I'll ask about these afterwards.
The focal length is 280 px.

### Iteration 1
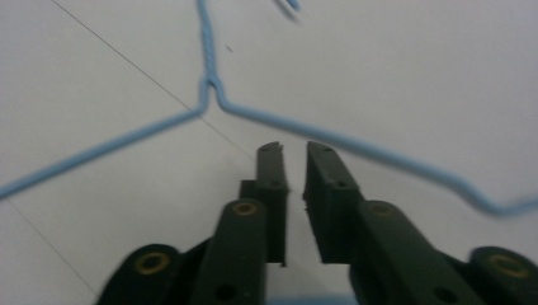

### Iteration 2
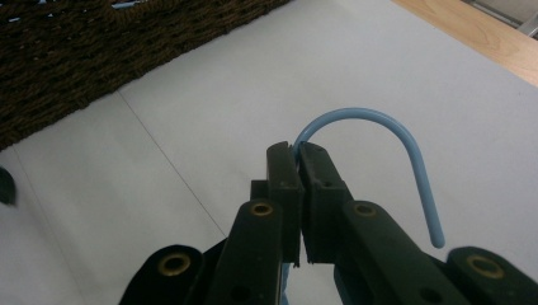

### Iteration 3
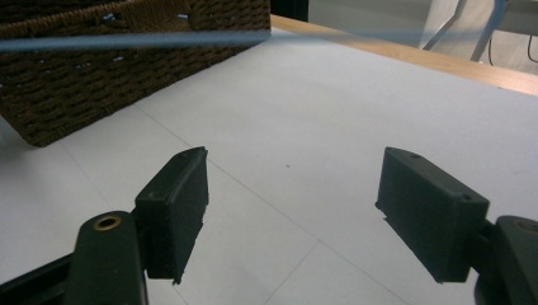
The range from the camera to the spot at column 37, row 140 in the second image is 225 millimeters.
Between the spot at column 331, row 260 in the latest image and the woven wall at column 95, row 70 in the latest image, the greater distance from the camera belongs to the woven wall at column 95, row 70 in the latest image.
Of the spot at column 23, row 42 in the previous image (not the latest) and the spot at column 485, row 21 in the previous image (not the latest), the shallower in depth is the spot at column 23, row 42 in the previous image (not the latest).
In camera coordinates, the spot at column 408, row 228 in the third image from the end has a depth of 62 millimeters.
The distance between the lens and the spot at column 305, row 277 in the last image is 184 millimeters.
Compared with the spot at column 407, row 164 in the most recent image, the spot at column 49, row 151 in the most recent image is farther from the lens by 212 millimeters.
